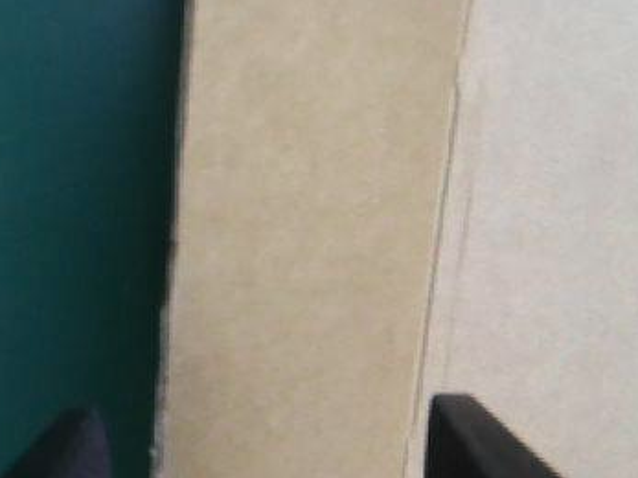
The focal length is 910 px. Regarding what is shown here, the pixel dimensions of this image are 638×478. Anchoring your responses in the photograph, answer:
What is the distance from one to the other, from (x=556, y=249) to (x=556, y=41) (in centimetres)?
5.3

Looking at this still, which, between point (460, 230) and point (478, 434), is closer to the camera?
point (478, 434)

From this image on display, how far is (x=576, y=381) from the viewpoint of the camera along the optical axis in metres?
0.249

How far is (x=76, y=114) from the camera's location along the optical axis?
21.4cm

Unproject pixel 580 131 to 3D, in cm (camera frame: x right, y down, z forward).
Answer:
(6.6, -2.7, 23.7)

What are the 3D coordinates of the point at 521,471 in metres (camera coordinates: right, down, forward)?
(0.021, 0.024, 0.097)

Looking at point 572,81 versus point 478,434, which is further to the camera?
point 572,81

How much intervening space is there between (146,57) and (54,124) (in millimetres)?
27

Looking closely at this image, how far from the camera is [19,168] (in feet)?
0.704

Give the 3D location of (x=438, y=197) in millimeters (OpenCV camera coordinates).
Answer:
(30, -11, 235)

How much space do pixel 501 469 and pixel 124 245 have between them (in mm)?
144

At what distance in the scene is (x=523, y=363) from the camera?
0.804 ft

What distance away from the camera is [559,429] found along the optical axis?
250 mm

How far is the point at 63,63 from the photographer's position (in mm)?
212

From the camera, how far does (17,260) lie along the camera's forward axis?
21.8 cm

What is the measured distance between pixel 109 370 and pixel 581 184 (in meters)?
0.130

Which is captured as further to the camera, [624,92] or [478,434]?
[624,92]

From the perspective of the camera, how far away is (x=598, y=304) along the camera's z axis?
246 millimetres

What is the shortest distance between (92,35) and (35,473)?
0.139m

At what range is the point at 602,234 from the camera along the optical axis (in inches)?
9.55

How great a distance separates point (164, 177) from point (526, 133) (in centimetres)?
9.2
